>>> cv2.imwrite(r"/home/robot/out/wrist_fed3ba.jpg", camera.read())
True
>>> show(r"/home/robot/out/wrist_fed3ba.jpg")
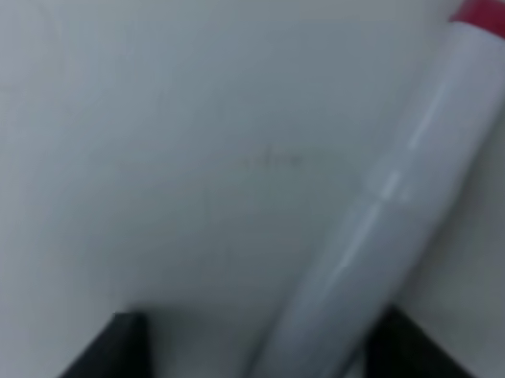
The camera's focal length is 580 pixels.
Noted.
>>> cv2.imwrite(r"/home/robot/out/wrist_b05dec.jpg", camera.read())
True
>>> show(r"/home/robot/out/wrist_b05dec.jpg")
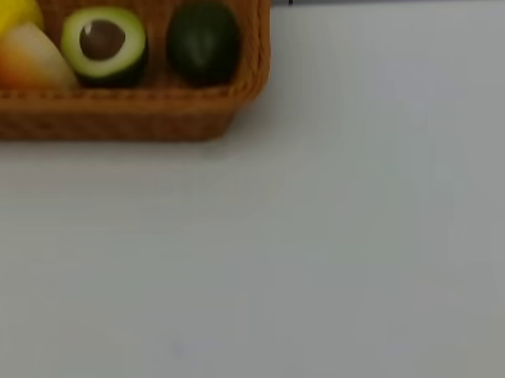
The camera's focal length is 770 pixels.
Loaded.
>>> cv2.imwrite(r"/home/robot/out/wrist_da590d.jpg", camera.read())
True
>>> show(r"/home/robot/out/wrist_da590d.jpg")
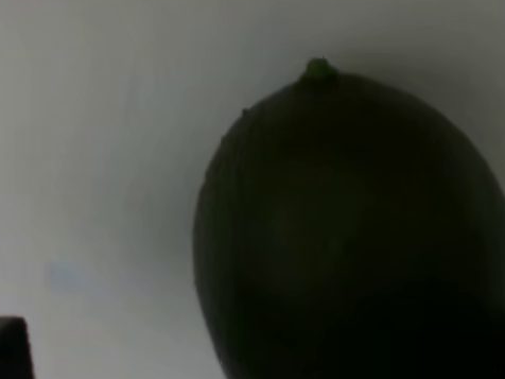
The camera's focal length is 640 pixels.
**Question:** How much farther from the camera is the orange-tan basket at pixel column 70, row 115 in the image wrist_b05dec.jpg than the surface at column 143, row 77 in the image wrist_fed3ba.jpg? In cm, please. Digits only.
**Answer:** 46.1

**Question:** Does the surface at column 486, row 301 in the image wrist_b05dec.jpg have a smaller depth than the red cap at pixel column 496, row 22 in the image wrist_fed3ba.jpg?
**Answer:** no

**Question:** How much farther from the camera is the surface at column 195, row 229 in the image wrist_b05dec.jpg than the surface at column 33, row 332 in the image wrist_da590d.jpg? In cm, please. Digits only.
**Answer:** 36.9

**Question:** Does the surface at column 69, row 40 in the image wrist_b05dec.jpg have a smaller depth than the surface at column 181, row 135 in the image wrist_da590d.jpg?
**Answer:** no

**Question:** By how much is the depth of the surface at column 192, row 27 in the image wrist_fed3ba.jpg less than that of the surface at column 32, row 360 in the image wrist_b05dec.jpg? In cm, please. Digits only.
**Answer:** 38.2

